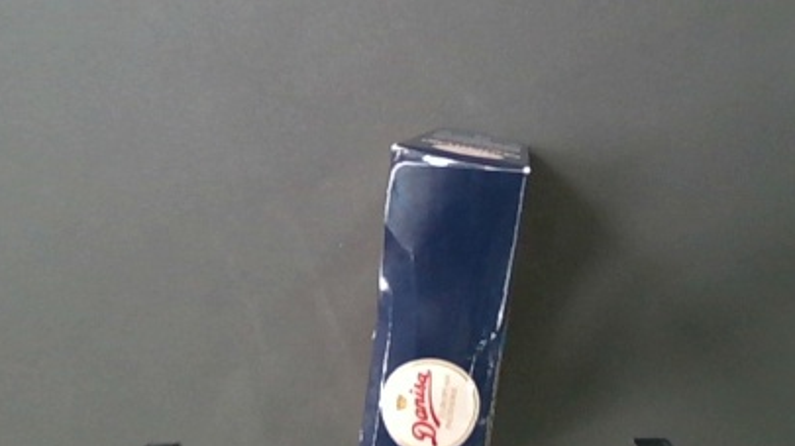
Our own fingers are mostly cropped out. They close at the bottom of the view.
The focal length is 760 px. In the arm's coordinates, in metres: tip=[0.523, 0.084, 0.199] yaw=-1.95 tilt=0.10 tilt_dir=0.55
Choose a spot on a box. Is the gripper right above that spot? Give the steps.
Box: pixel (458, 185)
Going straight down, the gripper lands at: (434, 346)
Offset right in the image ≈ 0.007 m
Offset up in the image ≈ 0.049 m
Image right, in the arm's axes = (cos(yaw), sin(yaw)) = (cos(-1.95), sin(-1.95)) = (-0.370, -0.929)
Image up, in the arm's axes = (-sin(yaw), cos(yaw)) = (0.929, -0.370)
Move = offset right * image right + offset up * image up = 0.007 * (-0.370, -0.929) + 0.049 * (0.929, -0.370) = (0.043, -0.025) m
Goal = tip + move = (0.523, 0.084) + (0.043, -0.025) = (0.566, 0.059) m
Length of the move = sqrt(0.043^2 + (-0.025)^2) = 0.050 m
Lined up (within 0.02 m)? 0.050 >= 0.02, so no
